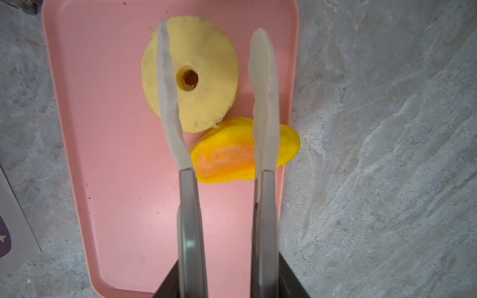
How far off is the pink tray @ (x=116, y=129) from whoever took this picture? No need to be exact. about 0.21 m
Check the wrist cam and decide if the hand goes up or down to aim at the pink tray @ (x=116, y=129). up
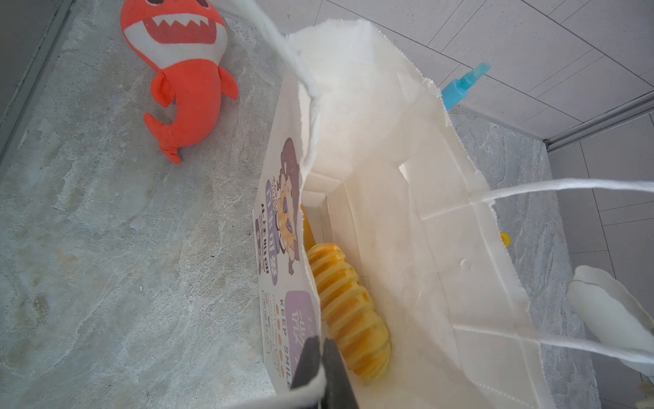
How far off is the bag @ (x=442, y=212) from whoever took this picture? No need to be exact. about 0.18 m
Check the wrist cam and decide if the hand goes up or down to aim at the shark @ (x=184, y=89). up
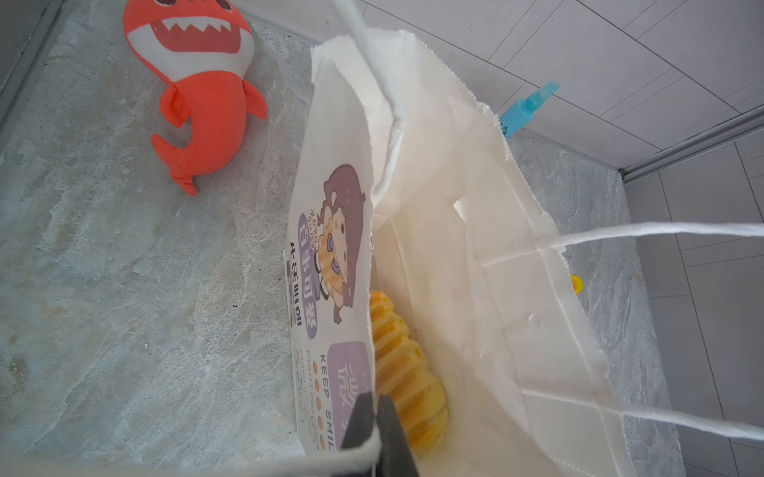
How far off is the shark @ (x=198, y=82) from whoever took this picture? No need to be exact. about 0.29 m
Check the wrist cam and decide if the hand goes up or down to aim at the shark @ (x=198, y=82). up
